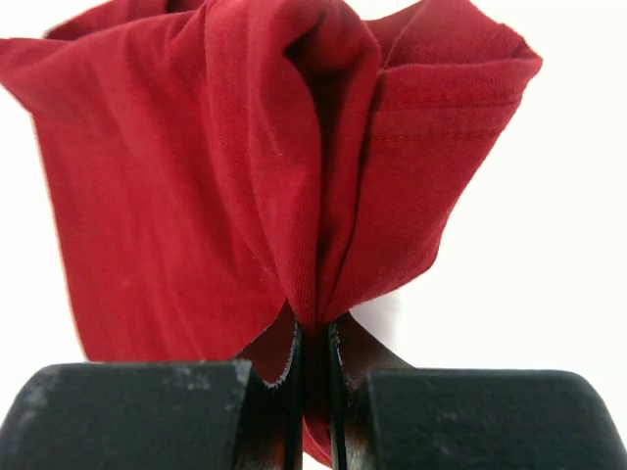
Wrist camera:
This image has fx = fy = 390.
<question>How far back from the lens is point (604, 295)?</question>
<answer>206 mm</answer>
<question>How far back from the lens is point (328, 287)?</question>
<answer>107 mm</answer>
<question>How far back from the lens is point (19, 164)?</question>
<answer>237 mm</answer>
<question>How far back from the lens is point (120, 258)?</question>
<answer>228 mm</answer>
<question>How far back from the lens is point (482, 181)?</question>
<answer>197 mm</answer>
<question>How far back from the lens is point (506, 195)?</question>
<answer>198 mm</answer>
